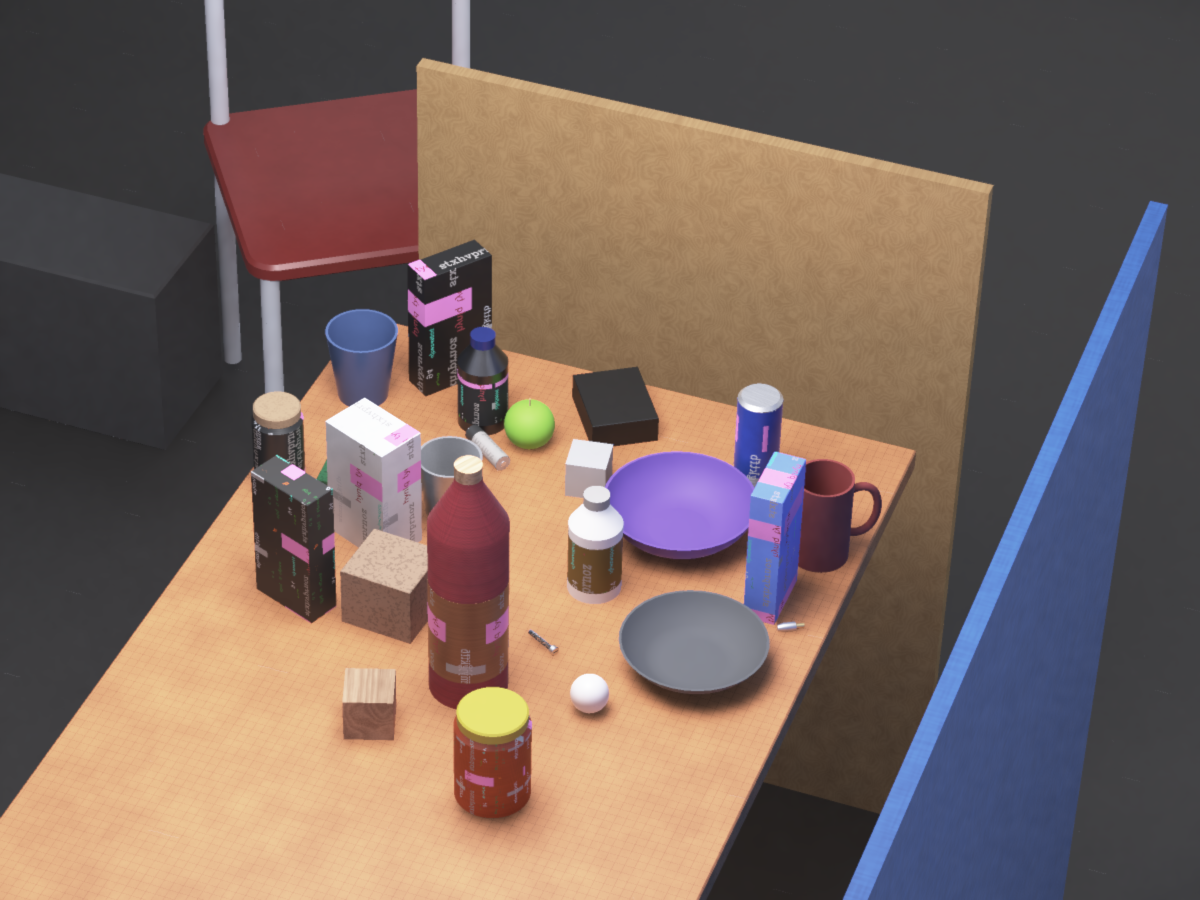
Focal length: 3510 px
Q: Say the depth of the bottle located at (x=595, y=549). [centimetres]
A: 393
Q: How much distance separates the camera from the surface at (x=359, y=508) in centimetres?
A: 401
Q: Is the surface at (x=587, y=447) at less than 300 cm from the camera? Answer yes or no.
A: No.
Q: Compute the norm of the vector from the cube located at (x=369, y=704) to the box located at (x=446, y=312). [centimetres]
A: 63
Q: Say whether the cube located at (x=369, y=704) is located less than 700 cm from the camera that shot this. Answer yes or no.
A: Yes.
